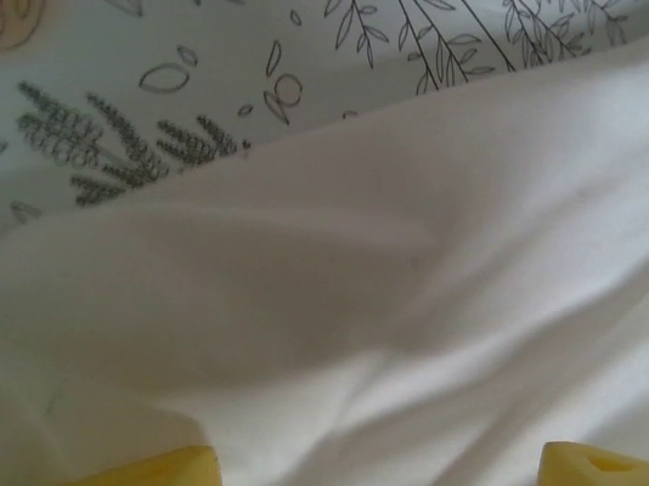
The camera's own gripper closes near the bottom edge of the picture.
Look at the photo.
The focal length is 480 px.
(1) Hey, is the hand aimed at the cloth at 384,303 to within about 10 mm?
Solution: No
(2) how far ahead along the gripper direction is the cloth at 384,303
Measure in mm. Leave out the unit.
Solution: 29
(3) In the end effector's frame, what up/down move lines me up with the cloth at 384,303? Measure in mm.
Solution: up: 21
